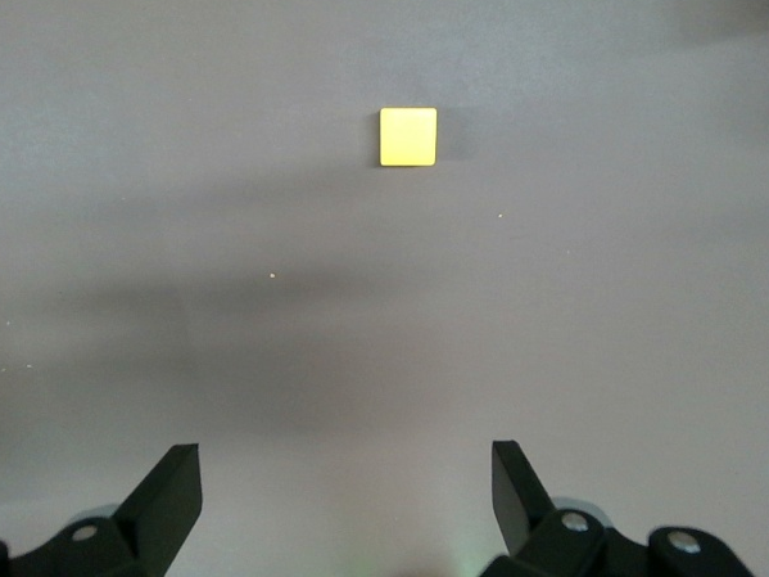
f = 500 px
The side of the gripper that the block at (408, 136) is on is the right.
Per the wrist feed, pointing the jaws at the block at (408, 136) needs a move up.
Looking through the camera, the block at (408, 136) is about 17 inches away.
